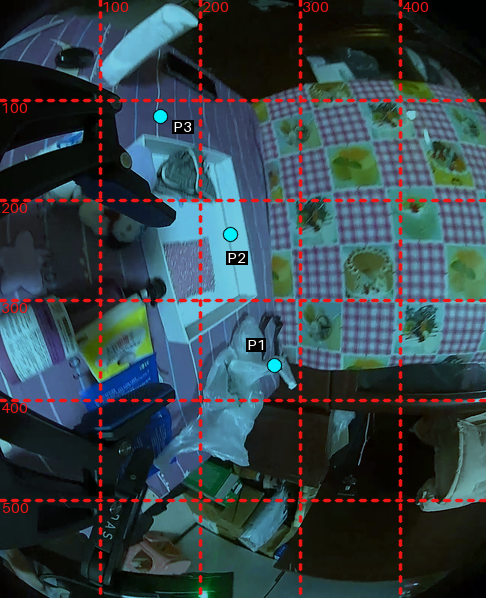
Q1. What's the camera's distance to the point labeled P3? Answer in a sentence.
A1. The estimated depth of the point labeled P3 from the camera is 25.8 centimeters.

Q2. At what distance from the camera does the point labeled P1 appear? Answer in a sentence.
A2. The point labeled P1 lies at roughly 37.3 centimeters from the camera.

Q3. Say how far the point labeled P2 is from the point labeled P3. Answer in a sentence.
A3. The straight-line distance between the point labeled P2 and the point labeled P3 is 25.0 centimeters.

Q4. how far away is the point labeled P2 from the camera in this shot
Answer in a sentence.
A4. Looking through the camera, the point labeled P2 is about 40.4 centimeters away.

